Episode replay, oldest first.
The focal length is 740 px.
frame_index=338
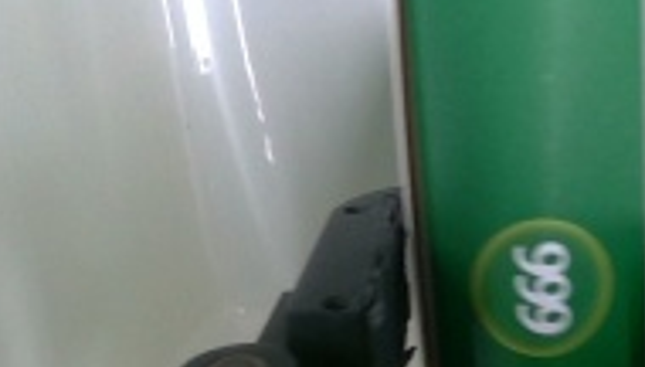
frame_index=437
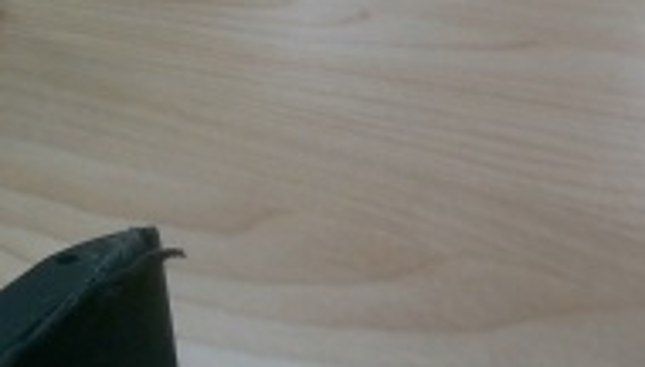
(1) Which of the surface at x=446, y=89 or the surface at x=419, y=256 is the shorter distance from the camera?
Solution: surface at x=419, y=256
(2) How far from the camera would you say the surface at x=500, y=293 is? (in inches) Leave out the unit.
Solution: 7.4
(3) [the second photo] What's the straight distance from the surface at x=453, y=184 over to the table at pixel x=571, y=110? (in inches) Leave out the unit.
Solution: 1.9
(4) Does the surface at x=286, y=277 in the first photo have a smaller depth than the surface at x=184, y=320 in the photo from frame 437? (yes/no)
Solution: no
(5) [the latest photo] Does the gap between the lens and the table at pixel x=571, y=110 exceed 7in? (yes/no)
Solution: yes
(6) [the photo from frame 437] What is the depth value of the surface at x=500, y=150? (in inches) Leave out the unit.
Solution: 8.7
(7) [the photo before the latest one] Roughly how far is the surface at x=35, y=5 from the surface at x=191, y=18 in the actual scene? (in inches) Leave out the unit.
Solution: 1.6
